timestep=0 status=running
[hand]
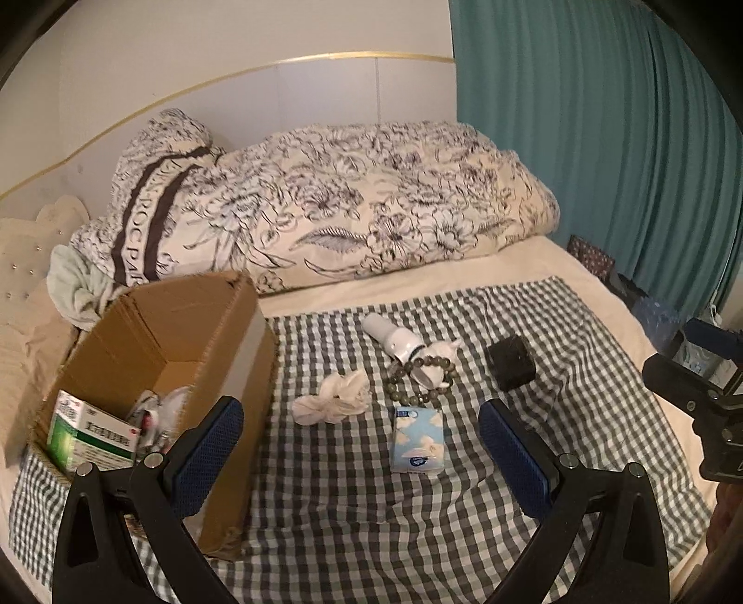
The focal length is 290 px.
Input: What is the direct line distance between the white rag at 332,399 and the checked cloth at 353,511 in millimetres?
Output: 122 millimetres
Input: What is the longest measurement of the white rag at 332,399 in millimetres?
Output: 92 millimetres
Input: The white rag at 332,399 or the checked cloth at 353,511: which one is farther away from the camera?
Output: The white rag
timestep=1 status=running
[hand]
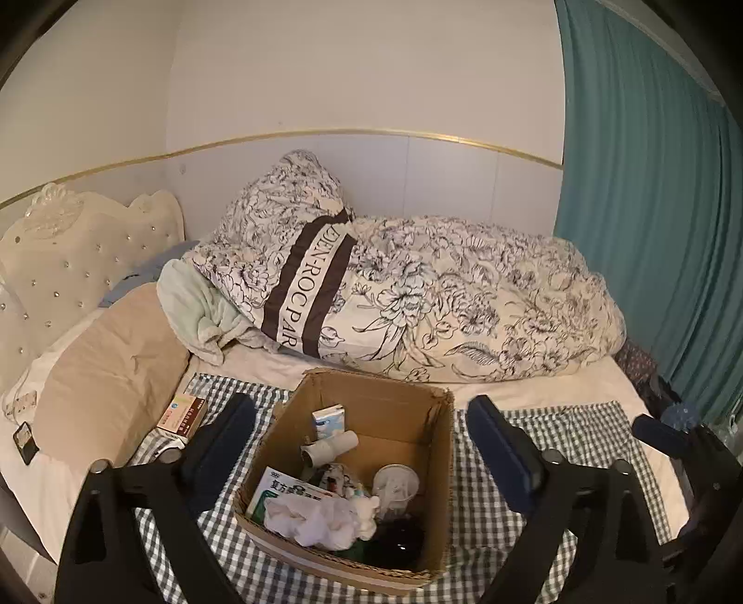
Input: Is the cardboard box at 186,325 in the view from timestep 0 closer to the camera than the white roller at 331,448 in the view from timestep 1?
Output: Yes
